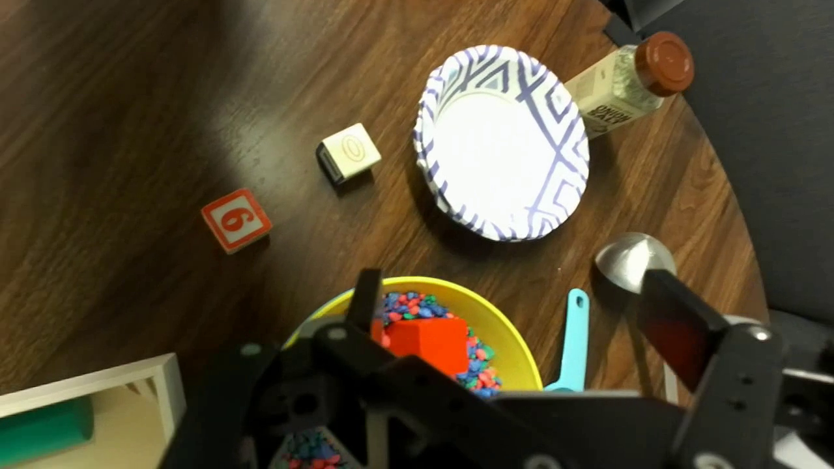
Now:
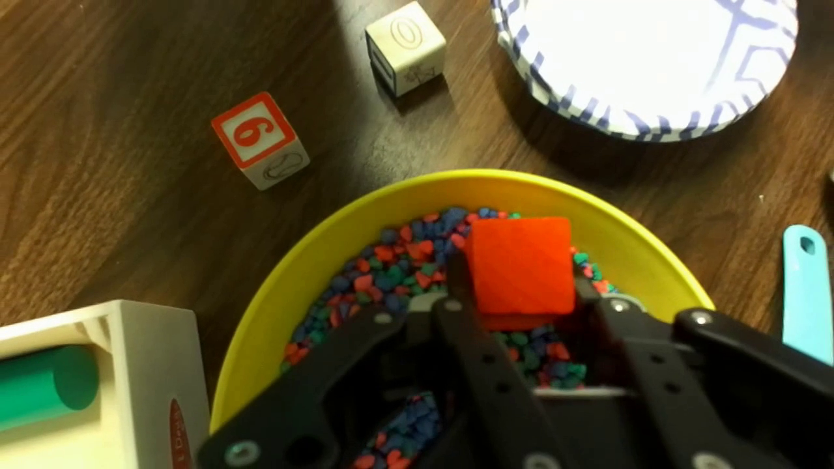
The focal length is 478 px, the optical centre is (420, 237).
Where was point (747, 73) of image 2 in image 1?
[559, 200]
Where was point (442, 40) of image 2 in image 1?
[378, 157]
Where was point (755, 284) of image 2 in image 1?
[551, 324]
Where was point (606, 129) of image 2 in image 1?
[480, 234]
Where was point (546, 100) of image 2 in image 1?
[445, 210]
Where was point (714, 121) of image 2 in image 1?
[540, 233]
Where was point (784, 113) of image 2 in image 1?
[577, 215]
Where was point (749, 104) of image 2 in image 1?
[559, 223]
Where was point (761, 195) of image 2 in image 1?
[559, 268]
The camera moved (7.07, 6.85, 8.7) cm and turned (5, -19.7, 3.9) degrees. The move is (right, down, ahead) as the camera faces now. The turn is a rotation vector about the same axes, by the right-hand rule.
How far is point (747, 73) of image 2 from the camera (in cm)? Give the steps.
In image 1: (559, 200)
Lens distortion: small
Corrected for the turn = (559, 200) rotated by (-5, 19.7, -3.9) degrees = (763, 222)
Disparity in y = 222 - 73 = 149 px
Pixels from centre = 222 - 237 = -15 px
Depth = (focal length · move down - pixels from centre · move ahead) / disparity = (478 · 6.85 - (-15) · 8.7) / 149 = (3274.3 - (-130.5)) / 149 = 3404.8 / 149 = 22.9 cm
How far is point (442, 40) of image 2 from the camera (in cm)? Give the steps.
In image 1: (378, 157)
Lens distortion: small
Corrected for the turn = (378, 157) rotated by (-5, 19.7, -3.9) degrees = (541, 195)
Disparity in y = 195 - 40 = 155 px
Pixels from centre = 195 - 237 = -42 px
Depth = (focal length · move down - pixels from centre · move ahead) / disparity = (478 · 6.85 - (-42) · 8.7) / 155 = (3274.3 - (-365.4)) / 155 = 3639.7 / 155 = 23.5 cm
